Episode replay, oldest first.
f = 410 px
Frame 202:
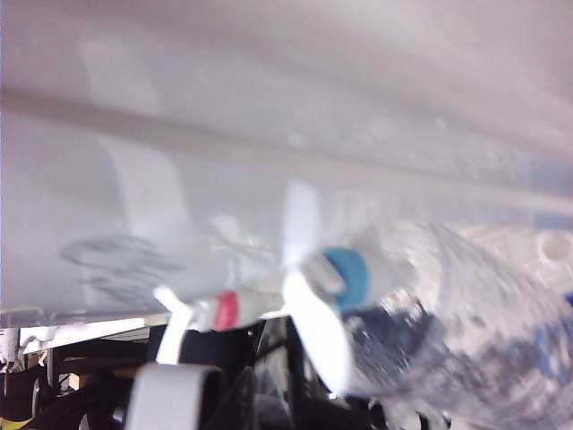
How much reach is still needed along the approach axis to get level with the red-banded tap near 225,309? About 10.5 cm
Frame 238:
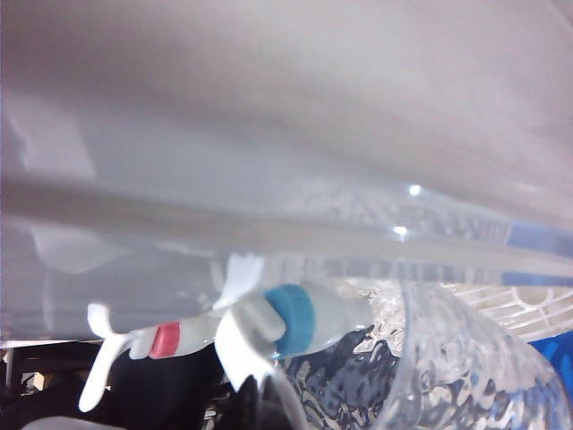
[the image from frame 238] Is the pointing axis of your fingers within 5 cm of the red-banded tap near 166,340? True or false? False
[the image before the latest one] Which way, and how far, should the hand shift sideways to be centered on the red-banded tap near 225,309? 3.0 cm left
